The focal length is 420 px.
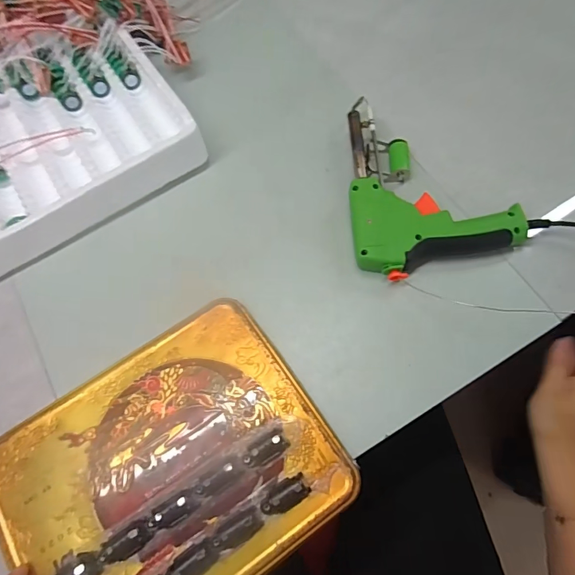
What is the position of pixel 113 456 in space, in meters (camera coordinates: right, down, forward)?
(-0.131, 0.130, 0.315)

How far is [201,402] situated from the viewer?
328 mm

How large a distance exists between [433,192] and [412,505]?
1.082 ft

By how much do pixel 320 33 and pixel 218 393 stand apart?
0.45 m

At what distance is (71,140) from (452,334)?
0.41m

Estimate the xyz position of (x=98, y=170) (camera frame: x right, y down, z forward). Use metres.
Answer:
(-0.179, -0.109, 0.410)

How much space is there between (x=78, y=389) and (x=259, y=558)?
0.19 m

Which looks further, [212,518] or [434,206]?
[434,206]

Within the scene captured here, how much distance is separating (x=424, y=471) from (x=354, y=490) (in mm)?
183

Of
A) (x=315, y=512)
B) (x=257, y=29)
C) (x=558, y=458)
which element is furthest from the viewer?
(x=257, y=29)

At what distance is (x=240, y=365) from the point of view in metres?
0.34

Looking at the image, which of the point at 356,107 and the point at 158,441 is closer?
the point at 158,441

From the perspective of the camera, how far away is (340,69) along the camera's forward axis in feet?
1.61

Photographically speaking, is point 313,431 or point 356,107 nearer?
point 313,431

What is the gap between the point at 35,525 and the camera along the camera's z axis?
300 millimetres

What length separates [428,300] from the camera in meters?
0.36

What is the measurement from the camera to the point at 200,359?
1.125 feet

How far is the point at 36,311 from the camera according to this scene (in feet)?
1.27

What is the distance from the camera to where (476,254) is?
14.56 inches

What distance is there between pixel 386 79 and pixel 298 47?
0.377 ft

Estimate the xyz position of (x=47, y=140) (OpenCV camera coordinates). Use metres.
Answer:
(-0.242, -0.147, 0.438)

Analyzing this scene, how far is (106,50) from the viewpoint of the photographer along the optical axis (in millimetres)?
465

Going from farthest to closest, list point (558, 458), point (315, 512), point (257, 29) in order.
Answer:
point (257, 29), point (558, 458), point (315, 512)
